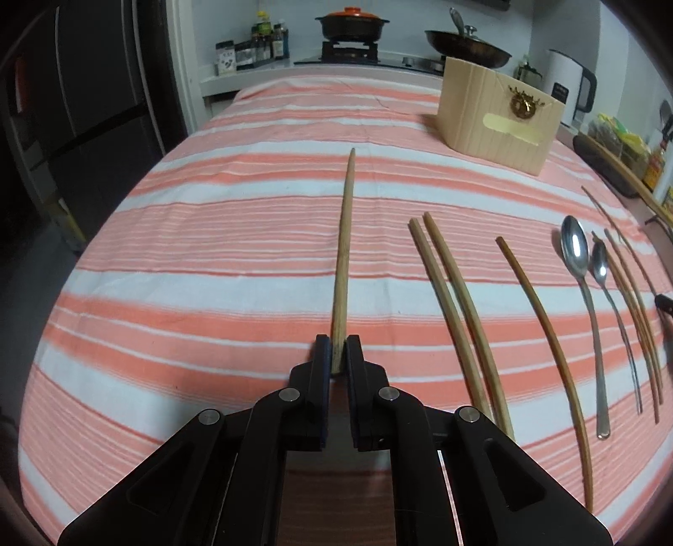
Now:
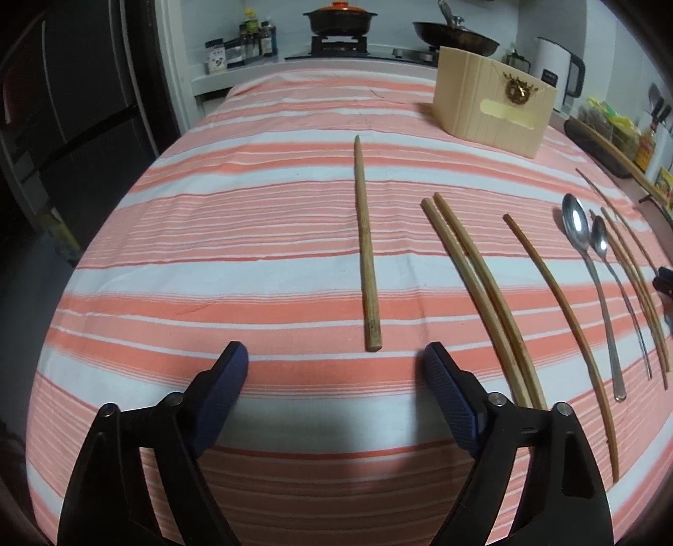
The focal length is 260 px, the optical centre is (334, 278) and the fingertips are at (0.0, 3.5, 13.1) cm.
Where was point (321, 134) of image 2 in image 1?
[317, 145]
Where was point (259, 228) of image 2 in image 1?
[244, 243]
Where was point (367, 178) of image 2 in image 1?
[356, 195]
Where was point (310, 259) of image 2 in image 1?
[286, 278]
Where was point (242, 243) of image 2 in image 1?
[226, 258]
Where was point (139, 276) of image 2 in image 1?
[129, 283]
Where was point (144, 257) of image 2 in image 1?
[135, 264]
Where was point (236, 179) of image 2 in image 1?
[228, 190]
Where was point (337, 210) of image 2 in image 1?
[322, 228]
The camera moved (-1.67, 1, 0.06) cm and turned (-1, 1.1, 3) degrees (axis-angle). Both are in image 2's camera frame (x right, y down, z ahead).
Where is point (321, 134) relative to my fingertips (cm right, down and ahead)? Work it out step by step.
In image 1: (317, 145)
Lens distortion: large, but it has little effect on this depth
Corrected for the turn = (317, 145) rotated by (1, -1.1, -3) degrees = (305, 140)
Shift in x = 305 - 321 = -16 px
Pixels from centre = 305 - 334 = -29 px
Depth = (focal length * move right - pixels from centre * move ahead) / shift = (260 * (-1.67) - (-29) * 0.06) / (-16) = (-434.2 - (-1.74)) / (-16) = -432.46 / (-16) = 27.0 cm
Right of the camera ~ -1.5 cm
Down from the camera ~ -16.8 cm
Offset = (right, down, depth) - fingertips = (-1.5, -16.8, 27.0) - (0.0, 3.5, 13.1) = (-1.5, -20.3, 13.9) cm
Between the fingers? no
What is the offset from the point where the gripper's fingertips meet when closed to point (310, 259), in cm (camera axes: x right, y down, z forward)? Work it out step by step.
In image 1: (286, 278)
Lens distortion: small
Corrected for the turn = (286, 278) rotated by (1, -1.1, -3) degrees = (281, 276)
Shift in x = 281 - 310 = -29 px
Pixels from centre = 281 - 334 = -53 px
Depth = (focal length * move right - pixels from centre * move ahead) / shift = (260 * (-1.67) - (-53) * 0.06) / (-29) = (-434.2 - (-3.18)) / (-29) = -431.02 / (-29) = 14.9 cm
Right of the camera = (x - centre x) * depth / focal length = (310 - 334) * 14.9 / 260 = -1.4 cm
Down from the camera = (y - centre y) * depth / focal length = (259 - 278) * 14.9 / 260 = -1.1 cm
Offset = (right, down, depth) - fingertips = (-1.4, -1.1, 14.9) - (0.0, 3.5, 13.1) = (-1.4, -4.6, 1.8) cm
Between the fingers? no
